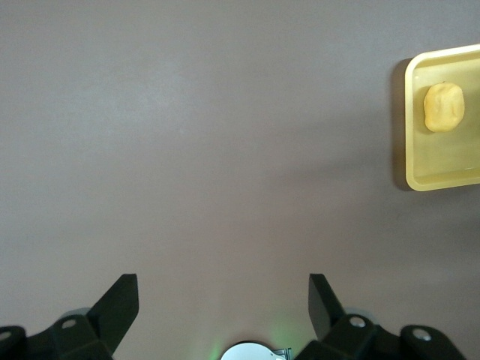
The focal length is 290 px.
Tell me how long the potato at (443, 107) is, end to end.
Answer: It's 0.090 metres long.
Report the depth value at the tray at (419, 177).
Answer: That's 0.594 metres.
